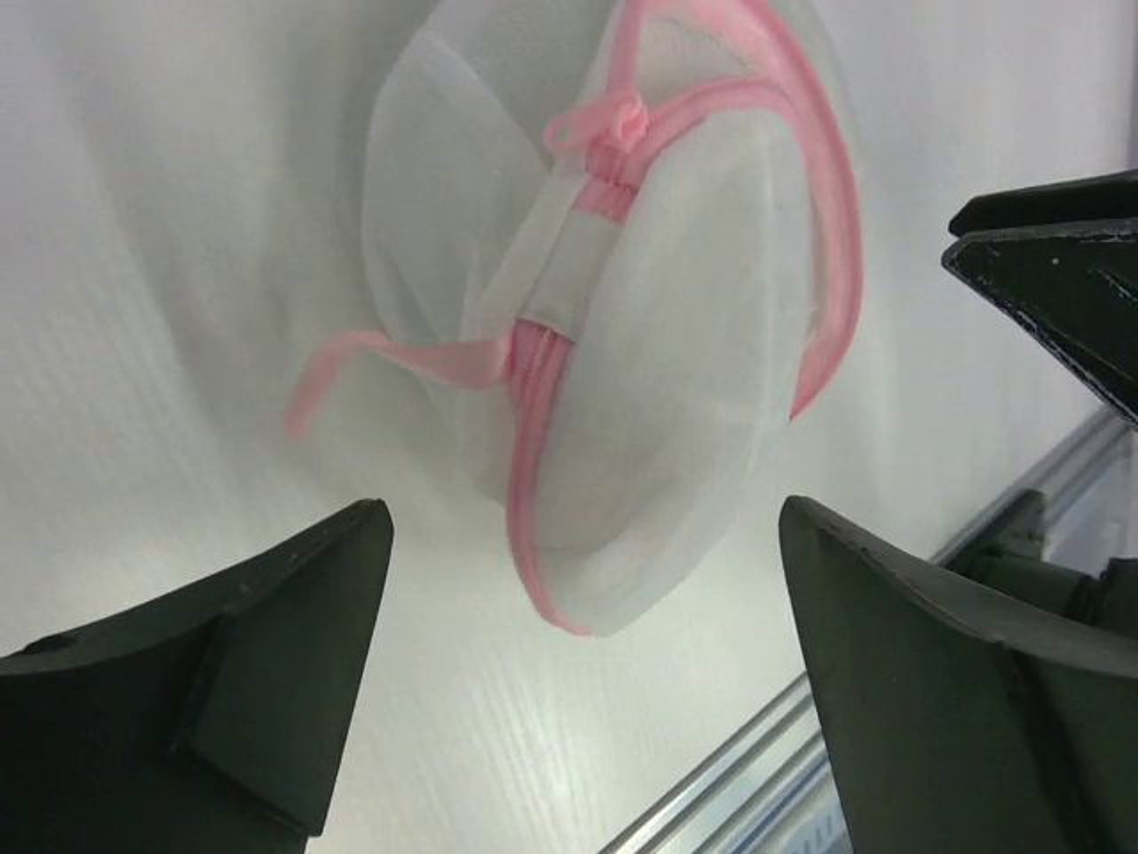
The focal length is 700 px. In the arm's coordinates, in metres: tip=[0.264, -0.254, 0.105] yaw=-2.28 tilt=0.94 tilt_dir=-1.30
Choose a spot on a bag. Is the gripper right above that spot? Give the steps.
Bag: at (617, 280)
Going straight down, the gripper lands at: (546, 504)
Offset right in the picture ≈ 0.011 m
Offset up in the picture ≈ 0.050 m
Picture right, in the arm's axes = (cos(yaw), sin(yaw)) = (cos(-2.28), sin(-2.28)) = (-0.651, -0.759)
Picture up, in the arm's axes = (-sin(yaw), cos(yaw)) = (0.759, -0.651)
Move = offset right · picture right + offset up · picture up = 0.011 · (-0.651, -0.759) + 0.050 · (0.759, -0.651) = (0.031, -0.041) m
Target = tip + move = (0.264, -0.254) + (0.031, -0.041) = (0.295, -0.295) m
Length of the move = √(0.031² + (-0.041)²) = 0.051 m
Lined up (within 0.02 m)? 0.051 ≥ 0.02, so no
